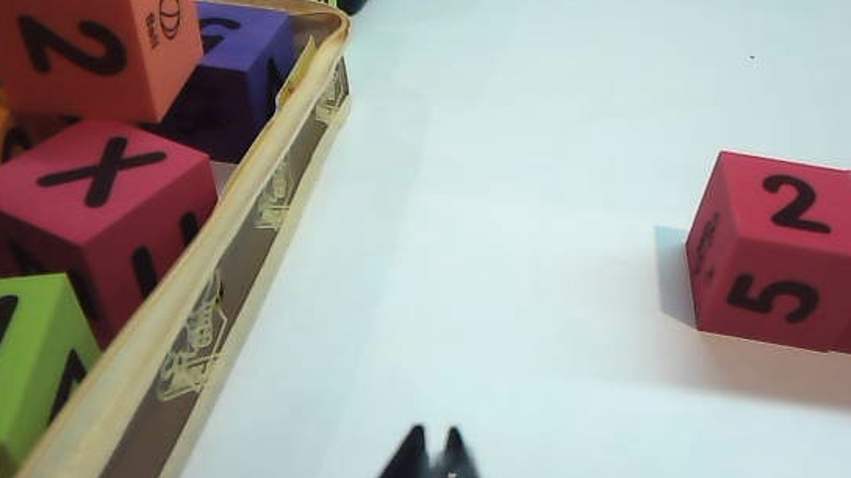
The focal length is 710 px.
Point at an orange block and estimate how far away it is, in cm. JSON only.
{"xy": [94, 35], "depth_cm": 22.8}
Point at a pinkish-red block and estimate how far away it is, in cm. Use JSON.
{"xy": [105, 200], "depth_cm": 21.4}
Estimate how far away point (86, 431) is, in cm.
16.0
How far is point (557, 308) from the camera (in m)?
0.274
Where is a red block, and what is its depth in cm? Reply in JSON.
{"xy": [787, 258], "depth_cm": 24.6}
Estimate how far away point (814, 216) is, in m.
0.256
